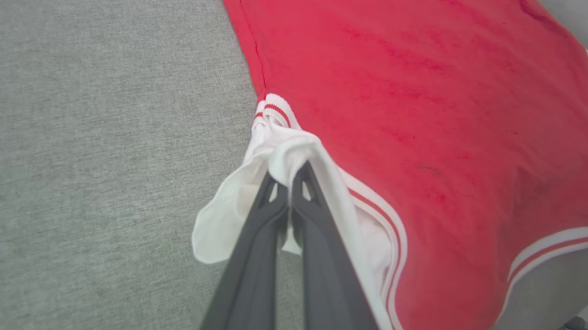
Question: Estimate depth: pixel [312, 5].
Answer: about 22 centimeters

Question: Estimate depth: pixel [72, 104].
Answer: about 16 centimeters

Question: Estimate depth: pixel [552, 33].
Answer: about 27 centimeters

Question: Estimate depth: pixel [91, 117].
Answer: about 16 centimeters

